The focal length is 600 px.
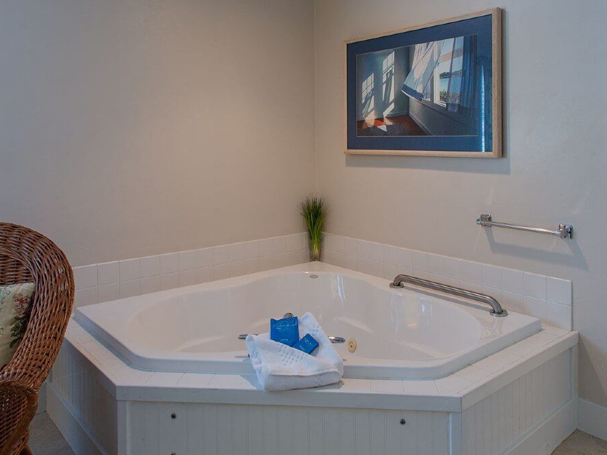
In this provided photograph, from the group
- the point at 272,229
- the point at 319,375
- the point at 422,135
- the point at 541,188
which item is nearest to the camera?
the point at 319,375

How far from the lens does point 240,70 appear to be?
314cm

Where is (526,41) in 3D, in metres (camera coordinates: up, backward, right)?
(0.77, -2.39, 0.92)

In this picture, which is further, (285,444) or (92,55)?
(92,55)

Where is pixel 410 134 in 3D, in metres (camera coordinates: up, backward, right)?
(0.46, -2.89, 0.53)

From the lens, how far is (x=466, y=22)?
259 centimetres

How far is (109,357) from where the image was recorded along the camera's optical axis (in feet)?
7.06

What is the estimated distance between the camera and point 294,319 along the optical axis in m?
2.34

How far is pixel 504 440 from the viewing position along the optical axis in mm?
1999

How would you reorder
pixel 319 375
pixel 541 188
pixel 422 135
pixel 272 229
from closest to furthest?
pixel 319 375 < pixel 541 188 < pixel 422 135 < pixel 272 229

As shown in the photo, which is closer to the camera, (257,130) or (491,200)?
(491,200)

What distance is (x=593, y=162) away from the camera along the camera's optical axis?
7.23 feet

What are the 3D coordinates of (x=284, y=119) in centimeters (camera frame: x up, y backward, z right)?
(60, -336, -10)

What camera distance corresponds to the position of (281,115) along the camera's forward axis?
334cm

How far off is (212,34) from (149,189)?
84 centimetres

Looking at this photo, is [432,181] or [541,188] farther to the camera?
[432,181]

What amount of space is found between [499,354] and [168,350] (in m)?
1.39

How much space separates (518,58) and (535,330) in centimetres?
112

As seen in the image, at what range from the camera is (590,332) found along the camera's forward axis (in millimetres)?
2298

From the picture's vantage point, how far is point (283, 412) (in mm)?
1848

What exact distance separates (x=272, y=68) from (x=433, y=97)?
0.97 meters

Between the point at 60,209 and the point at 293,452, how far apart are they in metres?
1.50

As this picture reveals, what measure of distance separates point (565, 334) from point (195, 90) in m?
2.04
